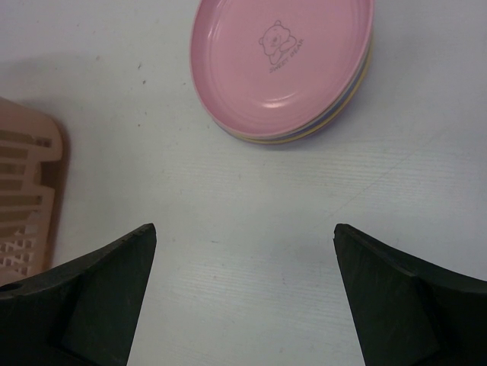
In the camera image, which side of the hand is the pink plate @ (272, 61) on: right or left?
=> Right.
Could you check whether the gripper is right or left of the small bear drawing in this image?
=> Left.
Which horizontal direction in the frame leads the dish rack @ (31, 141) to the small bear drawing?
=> Right.
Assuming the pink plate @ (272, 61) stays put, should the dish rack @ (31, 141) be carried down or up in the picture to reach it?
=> Up.
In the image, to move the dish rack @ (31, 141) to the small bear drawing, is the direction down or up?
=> Up.
